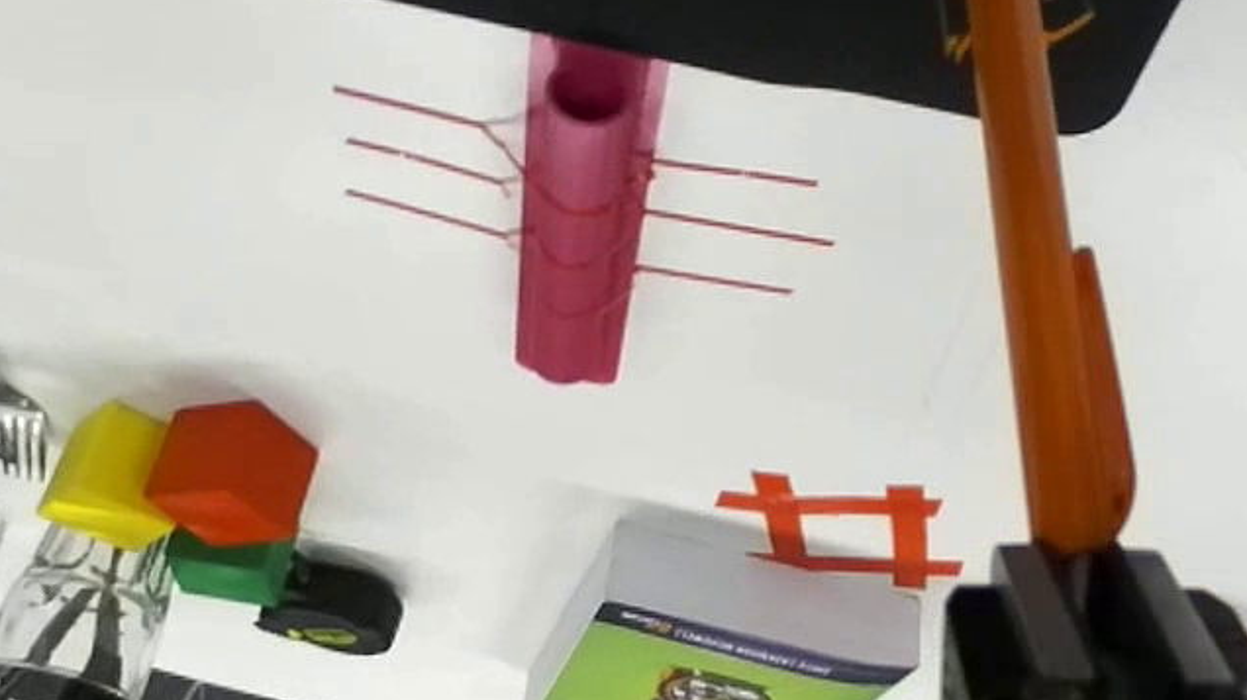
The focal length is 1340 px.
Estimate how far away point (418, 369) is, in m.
0.596
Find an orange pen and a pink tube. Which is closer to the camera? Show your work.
Orange pen: pixel (1069, 412), depth ≈ 17.3 cm
Pink tube: pixel (591, 85), depth ≈ 42.9 cm
Compare the depths: 17.3 < 42.9
Closer: orange pen
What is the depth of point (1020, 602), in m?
0.147
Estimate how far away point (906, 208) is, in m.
0.475
